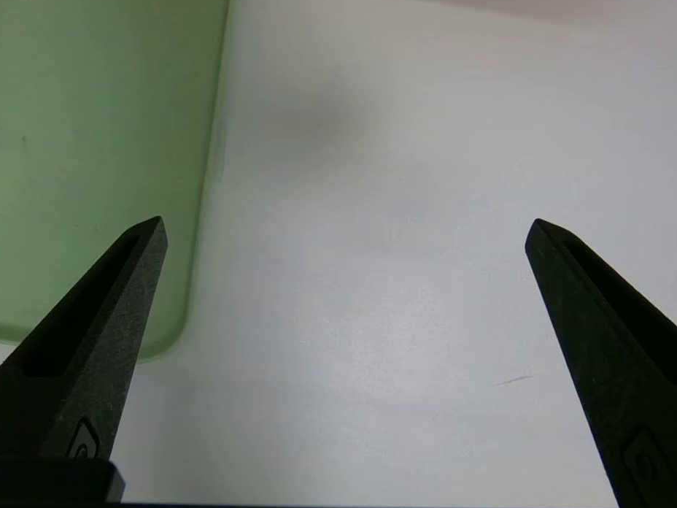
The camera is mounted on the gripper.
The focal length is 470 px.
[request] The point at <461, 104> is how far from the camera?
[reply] Approximately 27.5 centimetres
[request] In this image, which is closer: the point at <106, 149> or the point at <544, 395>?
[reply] The point at <106, 149>
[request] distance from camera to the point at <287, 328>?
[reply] Approximately 28.3 centimetres
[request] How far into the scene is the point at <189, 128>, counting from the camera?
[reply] Approximately 26.2 centimetres
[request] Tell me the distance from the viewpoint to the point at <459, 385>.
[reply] Approximately 29.6 centimetres
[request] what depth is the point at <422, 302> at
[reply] Approximately 28.8 centimetres
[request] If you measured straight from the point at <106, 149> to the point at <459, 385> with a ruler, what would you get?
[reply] Approximately 25.1 centimetres
